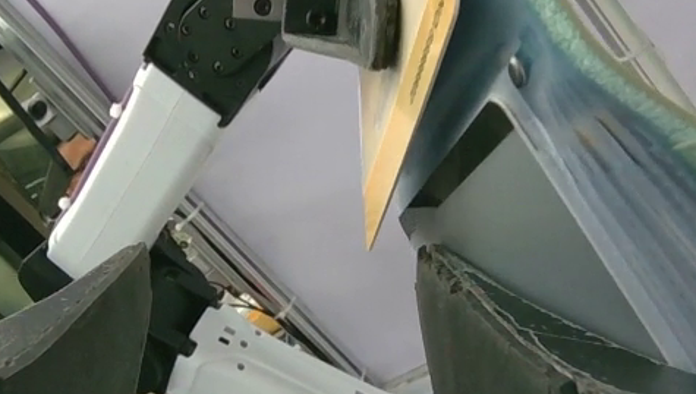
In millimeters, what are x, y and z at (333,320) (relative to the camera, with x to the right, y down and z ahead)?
(-21, 163, 845)

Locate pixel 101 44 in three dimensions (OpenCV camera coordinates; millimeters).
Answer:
(-288, -178, 712)

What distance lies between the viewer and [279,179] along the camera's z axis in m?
0.753

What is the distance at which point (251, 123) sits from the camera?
2.370ft

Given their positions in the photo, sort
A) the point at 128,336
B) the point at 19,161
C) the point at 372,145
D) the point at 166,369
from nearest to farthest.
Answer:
1. the point at 128,336
2. the point at 372,145
3. the point at 166,369
4. the point at 19,161

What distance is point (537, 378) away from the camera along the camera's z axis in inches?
3.16

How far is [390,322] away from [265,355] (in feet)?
1.275

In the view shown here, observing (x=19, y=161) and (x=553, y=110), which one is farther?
(x=19, y=161)

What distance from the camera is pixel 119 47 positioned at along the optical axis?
710 mm

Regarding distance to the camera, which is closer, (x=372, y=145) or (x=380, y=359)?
(x=372, y=145)

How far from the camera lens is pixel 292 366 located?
1.504 ft

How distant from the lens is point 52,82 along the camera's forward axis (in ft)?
2.373

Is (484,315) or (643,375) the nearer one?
(643,375)

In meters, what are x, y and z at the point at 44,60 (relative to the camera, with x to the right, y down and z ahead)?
(-0.357, -0.160, 0.710)

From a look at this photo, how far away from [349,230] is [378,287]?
0.088 metres

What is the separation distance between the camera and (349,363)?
0.870m

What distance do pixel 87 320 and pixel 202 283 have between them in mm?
387

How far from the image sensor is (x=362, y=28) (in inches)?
5.63

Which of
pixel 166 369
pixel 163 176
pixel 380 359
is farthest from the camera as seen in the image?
pixel 380 359

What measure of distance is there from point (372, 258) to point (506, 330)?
0.685 m

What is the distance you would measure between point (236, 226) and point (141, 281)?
2.219ft

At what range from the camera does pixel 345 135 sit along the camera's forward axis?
0.701 m

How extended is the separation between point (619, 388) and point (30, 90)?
77.8cm
